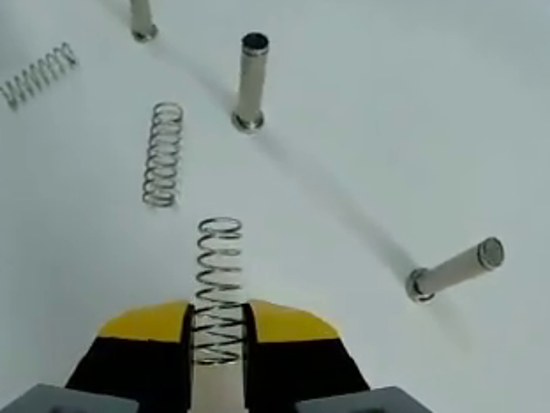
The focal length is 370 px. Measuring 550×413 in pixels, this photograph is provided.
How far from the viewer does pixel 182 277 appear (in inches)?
6.34

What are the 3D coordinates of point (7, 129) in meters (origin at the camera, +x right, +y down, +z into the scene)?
(-0.154, -0.040, 0.173)

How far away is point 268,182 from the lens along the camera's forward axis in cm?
18.4

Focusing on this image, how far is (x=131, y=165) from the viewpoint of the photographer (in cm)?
17.7

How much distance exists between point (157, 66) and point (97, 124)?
0.053 metres

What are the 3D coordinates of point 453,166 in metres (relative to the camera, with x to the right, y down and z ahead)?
(0.107, -0.019, 0.204)

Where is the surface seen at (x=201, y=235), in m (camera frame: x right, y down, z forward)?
(-0.033, 0.014, 0.169)

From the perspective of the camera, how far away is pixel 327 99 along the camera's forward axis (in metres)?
0.210

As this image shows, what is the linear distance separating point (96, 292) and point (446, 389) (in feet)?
0.568

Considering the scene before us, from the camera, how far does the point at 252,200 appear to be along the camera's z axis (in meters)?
0.180

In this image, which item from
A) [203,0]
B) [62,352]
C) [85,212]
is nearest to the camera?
[62,352]

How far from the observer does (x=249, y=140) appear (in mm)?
192

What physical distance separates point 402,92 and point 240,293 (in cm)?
15.6

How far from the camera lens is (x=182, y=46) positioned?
0.212 m

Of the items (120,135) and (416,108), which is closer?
(120,135)

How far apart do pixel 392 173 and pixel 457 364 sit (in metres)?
0.108

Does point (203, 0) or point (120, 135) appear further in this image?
point (203, 0)

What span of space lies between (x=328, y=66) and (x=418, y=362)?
176mm

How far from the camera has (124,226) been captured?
0.542ft

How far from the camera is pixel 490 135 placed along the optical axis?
0.719 ft

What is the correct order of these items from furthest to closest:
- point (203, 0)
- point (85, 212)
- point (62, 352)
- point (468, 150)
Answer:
point (203, 0)
point (468, 150)
point (85, 212)
point (62, 352)

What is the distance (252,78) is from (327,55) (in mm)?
88
